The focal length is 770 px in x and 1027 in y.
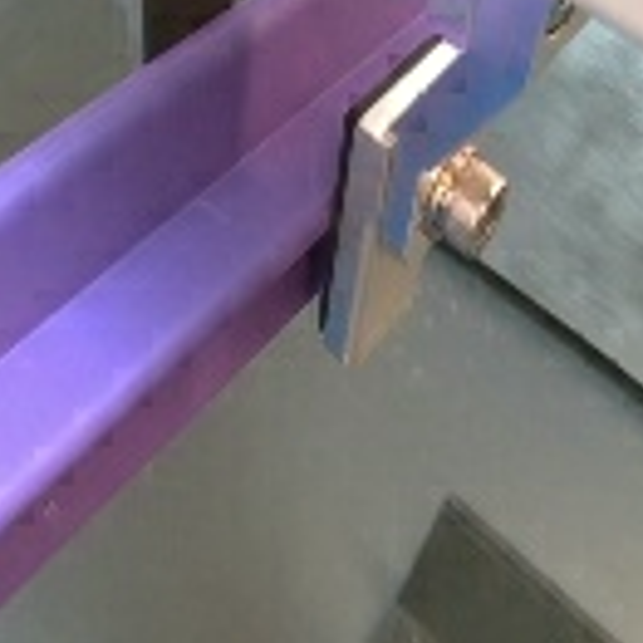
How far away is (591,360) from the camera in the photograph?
1.332ft

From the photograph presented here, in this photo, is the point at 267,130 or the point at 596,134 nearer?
the point at 267,130

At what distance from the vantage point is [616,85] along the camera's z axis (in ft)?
1.304

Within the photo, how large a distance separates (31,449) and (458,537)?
0.747 ft

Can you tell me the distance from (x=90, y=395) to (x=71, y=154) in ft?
0.099

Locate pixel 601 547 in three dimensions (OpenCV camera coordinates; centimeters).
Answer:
(12.2, 7.5, 35.4)

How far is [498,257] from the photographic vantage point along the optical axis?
1.348ft

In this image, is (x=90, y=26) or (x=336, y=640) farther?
(x=90, y=26)

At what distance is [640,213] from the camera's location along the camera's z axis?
1.286 feet

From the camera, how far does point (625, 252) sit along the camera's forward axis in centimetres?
39.4

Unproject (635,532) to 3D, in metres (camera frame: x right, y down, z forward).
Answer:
(0.139, 0.071, 0.361)

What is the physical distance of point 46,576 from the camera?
0.309 m

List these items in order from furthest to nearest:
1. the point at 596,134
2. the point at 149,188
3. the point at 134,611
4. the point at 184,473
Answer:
the point at 596,134, the point at 184,473, the point at 134,611, the point at 149,188

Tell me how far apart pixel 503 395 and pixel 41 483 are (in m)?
0.308

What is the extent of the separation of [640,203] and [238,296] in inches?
12.41

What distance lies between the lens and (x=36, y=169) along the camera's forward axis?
0.383ft

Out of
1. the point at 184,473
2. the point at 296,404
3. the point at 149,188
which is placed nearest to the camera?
the point at 149,188

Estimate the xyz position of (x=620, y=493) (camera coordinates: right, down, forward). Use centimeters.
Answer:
(13.5, 6.0, 37.0)

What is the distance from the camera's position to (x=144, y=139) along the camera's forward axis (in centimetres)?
13.3

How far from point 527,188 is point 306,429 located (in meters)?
0.149

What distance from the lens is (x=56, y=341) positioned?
120 millimetres

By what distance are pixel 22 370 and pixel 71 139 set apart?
2.9cm
